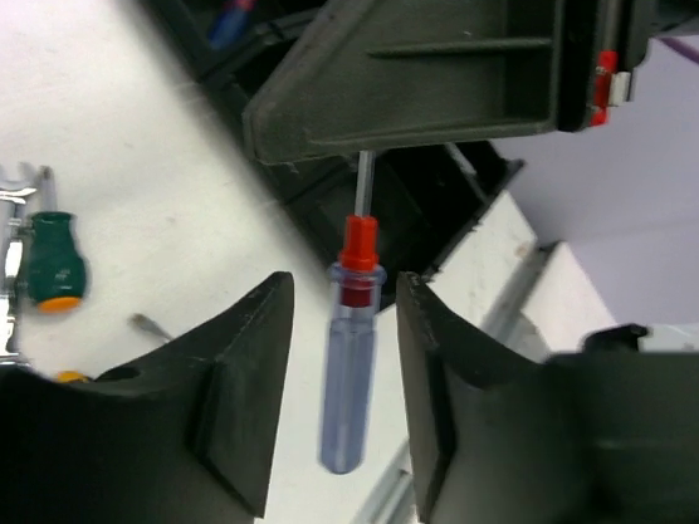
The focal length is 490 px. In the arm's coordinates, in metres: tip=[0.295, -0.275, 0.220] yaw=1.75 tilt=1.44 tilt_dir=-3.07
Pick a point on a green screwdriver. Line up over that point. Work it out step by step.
Green screwdriver: pixel (55, 265)
Spot straight below the gripper: (343, 282)
Error right in the image ≈ -0.062 m
Error up in the image ≈ 0.058 m
Image right, in the arm's axes = (cos(yaw), sin(yaw)) = (cos(1.75), sin(1.75)) = (-0.178, 0.984)
Image up, in the arm's axes = (-sin(yaw), cos(yaw)) = (-0.984, -0.178)
Move = error right × image right + error up × image up = -0.062 × (-0.178, 0.984) + 0.058 × (-0.984, -0.178) = (-0.046, -0.071) m
Target = tip + move = (0.295, -0.275) + (-0.046, -0.071) = (0.249, -0.346) m
Length of the move = √((-0.046)² + (-0.071)²) = 0.085 m
Lined up to begin with (within 0.02 m)? 0.085 ≥ 0.02, so no
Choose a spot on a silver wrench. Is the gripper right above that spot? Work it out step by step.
Silver wrench: pixel (11, 191)
Spot straight below the gripper: (343, 282)
Error right in the image ≈ -0.096 m
Error up in the image ≈ 0.109 m
Image right, in the arm's axes = (cos(yaw), sin(yaw)) = (cos(1.75), sin(1.75)) = (-0.178, 0.984)
Image up, in the arm's axes = (-sin(yaw), cos(yaw)) = (-0.984, -0.178)
Move = error right × image right + error up × image up = -0.096 × (-0.178, 0.984) + 0.109 × (-0.984, -0.178) = (-0.090, -0.114) m
Target = tip + move = (0.295, -0.275) + (-0.090, -0.114) = (0.205, -0.389) m
Length of the move = √((-0.090)² + (-0.114)²) = 0.145 m
Lined up (within 0.02 m)? 0.145 ≥ 0.02, so no
